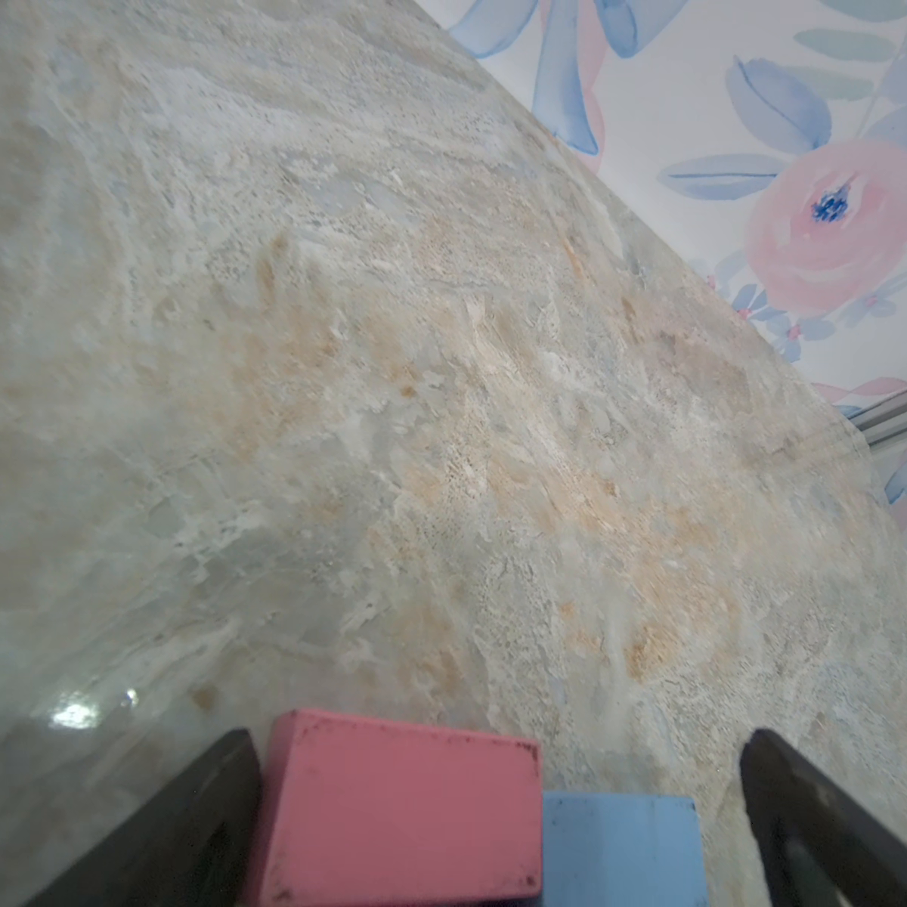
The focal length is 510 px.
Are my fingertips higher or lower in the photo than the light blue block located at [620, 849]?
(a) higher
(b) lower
a
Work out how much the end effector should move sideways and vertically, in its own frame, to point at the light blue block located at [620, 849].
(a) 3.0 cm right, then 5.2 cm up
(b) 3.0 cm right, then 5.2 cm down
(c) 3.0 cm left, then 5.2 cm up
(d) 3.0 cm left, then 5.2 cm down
b
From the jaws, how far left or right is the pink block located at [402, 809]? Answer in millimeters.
20 mm left
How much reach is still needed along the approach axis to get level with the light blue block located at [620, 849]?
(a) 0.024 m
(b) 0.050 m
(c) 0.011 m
c
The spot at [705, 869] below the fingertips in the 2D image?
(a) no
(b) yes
b
